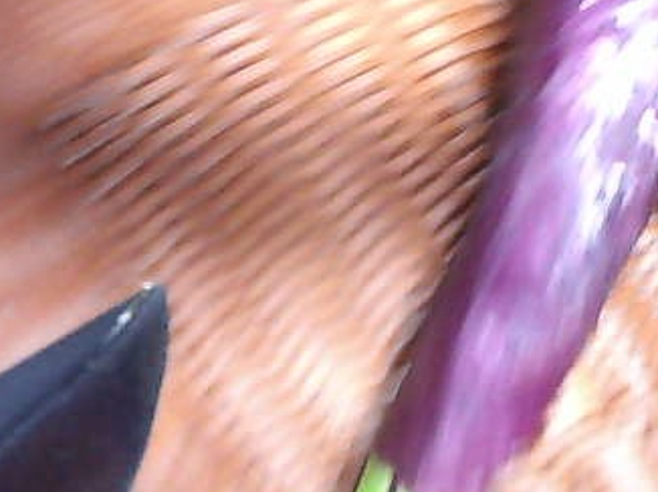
Q: How far forward must the end effector still travel before its fingertips draw level with the eggplant near 576,184?
a: 3.1 centimeters
b: 12.2 centimeters
c: 4.9 centimeters
d: 7.7 centimeters
A: c
Q: I'm aiming for the eggplant near 576,184: left or right from here?
a: left
b: right
A: b
